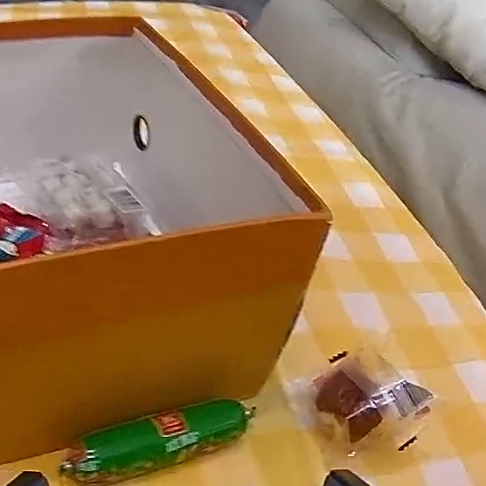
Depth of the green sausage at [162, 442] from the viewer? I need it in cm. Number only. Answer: 28.0
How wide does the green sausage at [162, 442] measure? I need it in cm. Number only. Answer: 2.4
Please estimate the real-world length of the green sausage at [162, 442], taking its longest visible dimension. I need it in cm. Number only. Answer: 9.2
